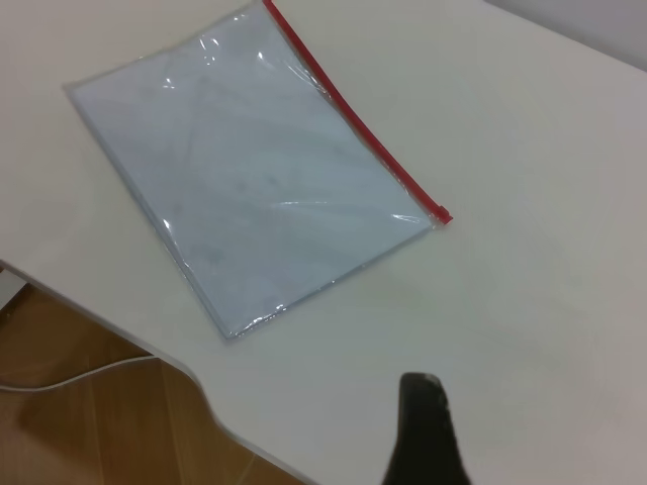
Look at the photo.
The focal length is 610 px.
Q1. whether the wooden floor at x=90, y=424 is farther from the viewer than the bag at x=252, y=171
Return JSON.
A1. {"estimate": true}

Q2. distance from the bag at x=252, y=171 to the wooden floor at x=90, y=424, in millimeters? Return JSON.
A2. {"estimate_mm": 865}

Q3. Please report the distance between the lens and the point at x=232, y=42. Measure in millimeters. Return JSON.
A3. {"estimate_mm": 666}

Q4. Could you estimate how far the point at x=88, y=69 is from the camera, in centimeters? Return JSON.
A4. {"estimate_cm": 63.0}

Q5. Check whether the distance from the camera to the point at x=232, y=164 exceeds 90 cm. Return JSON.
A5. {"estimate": false}

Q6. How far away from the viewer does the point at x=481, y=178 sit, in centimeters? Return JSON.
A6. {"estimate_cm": 60.5}

